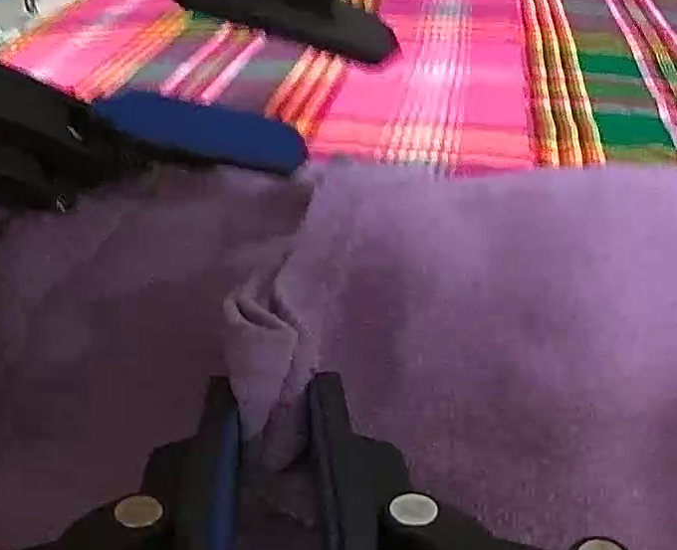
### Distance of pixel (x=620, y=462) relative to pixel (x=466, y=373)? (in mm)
41 mm

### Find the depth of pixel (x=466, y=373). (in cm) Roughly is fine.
13 cm

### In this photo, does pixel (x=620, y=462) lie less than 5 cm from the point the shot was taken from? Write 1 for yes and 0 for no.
0

